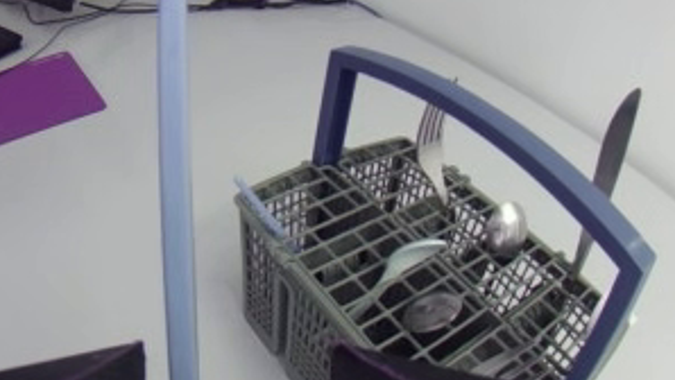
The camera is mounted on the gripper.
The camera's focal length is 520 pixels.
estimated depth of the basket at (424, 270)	28 centimetres
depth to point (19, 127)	57 centimetres
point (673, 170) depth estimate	61 centimetres
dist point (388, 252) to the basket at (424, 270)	3 centimetres
